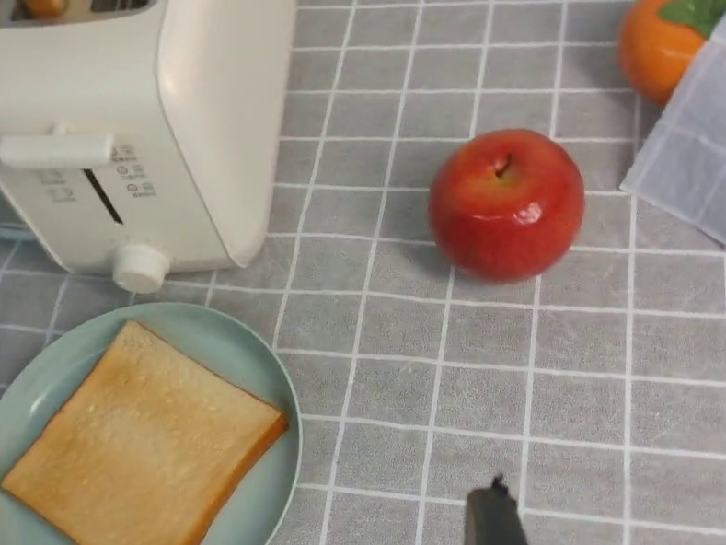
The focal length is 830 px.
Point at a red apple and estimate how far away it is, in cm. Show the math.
Position in the image: (507, 185)
Endpoints: (429, 205), (583, 205)
Size in the image = 583 - 429 = 154 px
Real size ~ 7.9 cm
Depth = focal length * real size / size in the image = 830 * 7.9 / 154 = 42.6 cm
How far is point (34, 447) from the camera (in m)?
0.468
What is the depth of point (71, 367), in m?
0.502
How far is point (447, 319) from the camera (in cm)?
47.4
